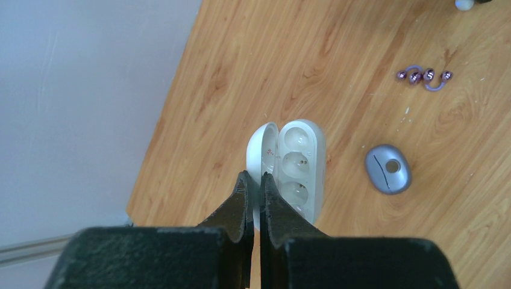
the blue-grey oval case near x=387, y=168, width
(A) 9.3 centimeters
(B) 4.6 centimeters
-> B
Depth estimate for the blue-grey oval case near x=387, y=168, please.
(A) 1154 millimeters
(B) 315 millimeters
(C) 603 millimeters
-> B
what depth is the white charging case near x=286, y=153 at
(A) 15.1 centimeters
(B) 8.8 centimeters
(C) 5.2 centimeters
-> A
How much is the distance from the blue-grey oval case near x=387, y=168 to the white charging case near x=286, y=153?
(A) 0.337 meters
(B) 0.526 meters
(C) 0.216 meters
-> C
